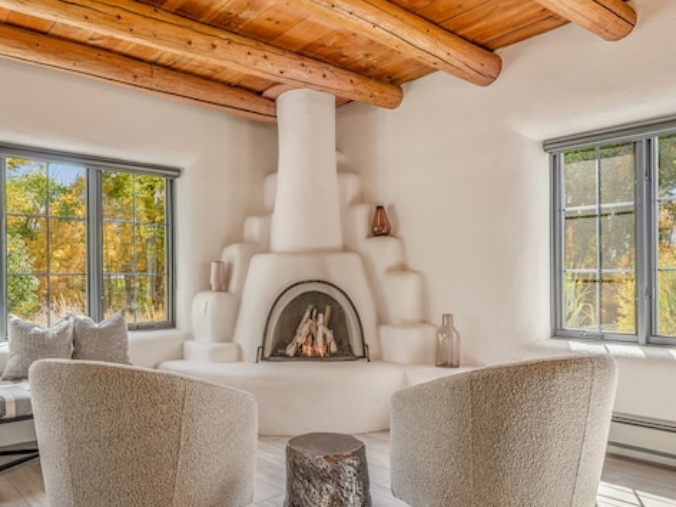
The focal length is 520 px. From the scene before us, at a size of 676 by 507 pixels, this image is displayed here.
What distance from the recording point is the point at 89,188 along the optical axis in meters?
4.12

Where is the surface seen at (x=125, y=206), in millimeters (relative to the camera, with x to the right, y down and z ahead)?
(-1812, -393, 4363)

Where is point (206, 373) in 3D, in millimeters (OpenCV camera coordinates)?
(-1005, 917, 3897)

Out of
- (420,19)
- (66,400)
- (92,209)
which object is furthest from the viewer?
(92,209)

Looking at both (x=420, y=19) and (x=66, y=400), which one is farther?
(x=420, y=19)

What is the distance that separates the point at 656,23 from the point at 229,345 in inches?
142

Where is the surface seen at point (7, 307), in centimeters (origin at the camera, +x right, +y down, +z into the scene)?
(-238, 39, 361)

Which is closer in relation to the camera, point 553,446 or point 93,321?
point 553,446

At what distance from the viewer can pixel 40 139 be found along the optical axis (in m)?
3.76

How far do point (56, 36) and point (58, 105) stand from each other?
20.8 inches

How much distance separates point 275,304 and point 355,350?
747 millimetres

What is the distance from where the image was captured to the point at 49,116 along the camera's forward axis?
12.4ft

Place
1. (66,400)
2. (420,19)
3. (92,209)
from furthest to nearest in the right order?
(92,209), (420,19), (66,400)

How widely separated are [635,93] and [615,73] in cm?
19

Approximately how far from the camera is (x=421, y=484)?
7.21 ft

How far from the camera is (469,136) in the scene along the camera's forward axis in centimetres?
416

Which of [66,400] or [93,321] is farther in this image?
[93,321]

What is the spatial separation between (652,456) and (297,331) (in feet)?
8.33

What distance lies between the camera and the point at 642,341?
3.46m

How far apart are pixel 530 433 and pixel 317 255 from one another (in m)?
2.57

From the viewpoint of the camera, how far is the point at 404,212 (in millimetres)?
4572

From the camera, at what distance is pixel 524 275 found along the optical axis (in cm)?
388

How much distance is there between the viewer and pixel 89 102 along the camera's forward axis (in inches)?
157
